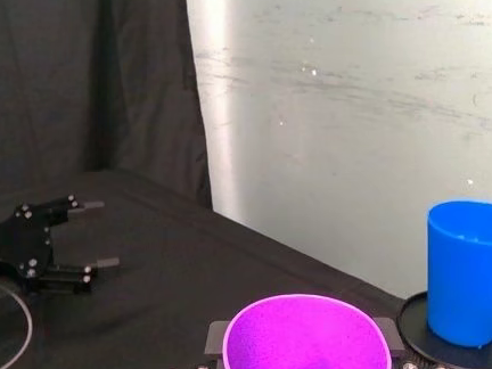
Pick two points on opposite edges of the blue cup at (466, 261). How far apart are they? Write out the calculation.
Actual span ≈ 9.6 cm
Endpoints: (438, 335), (489, 203)
Span in the image = sqrt((489 - 438)^2 + (335 - 203)^2) = 142 px
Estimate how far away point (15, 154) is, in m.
0.80
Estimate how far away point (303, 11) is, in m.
0.83
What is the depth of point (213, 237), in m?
0.63
